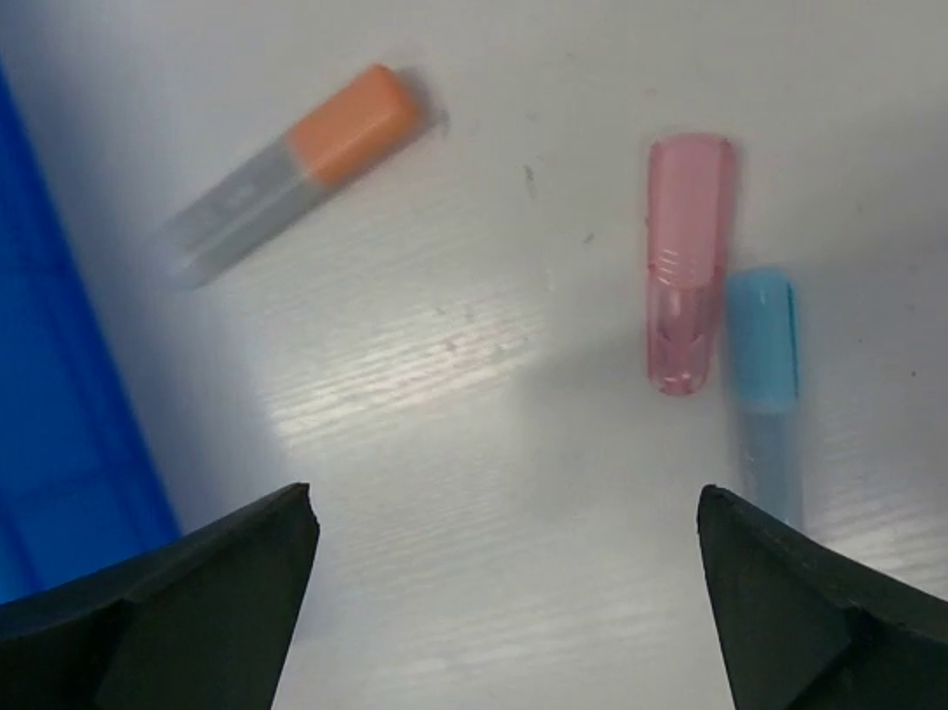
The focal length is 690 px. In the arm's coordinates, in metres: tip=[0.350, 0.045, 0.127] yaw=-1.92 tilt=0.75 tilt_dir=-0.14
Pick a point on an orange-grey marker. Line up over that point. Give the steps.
Orange-grey marker: at (294, 172)
Going straight down, the gripper lands at: (574, 425)
Offset right in the picture ≈ -0.101 m
Offset up in the picture ≈ 0.092 m
Picture right, in the arm's axes = (cos(yaw), sin(yaw)) = (cos(-1.92), sin(-1.92)) = (-0.342, -0.940)
Picture up, in the arm's axes = (-sin(yaw), cos(yaw)) = (0.940, -0.342)
Move = offset right × picture right + offset up × picture up = -0.101 × (-0.342, -0.940) + 0.092 × (0.940, -0.342) = (0.121, 0.063) m
Target = tip + move = (0.350, 0.045) + (0.121, 0.063) = (0.471, 0.108) m
Distance to move = √(0.121² + 0.063²) = 0.136 m
Already lined up (within 0.02 m)? 0.136 ≥ 0.02, so no
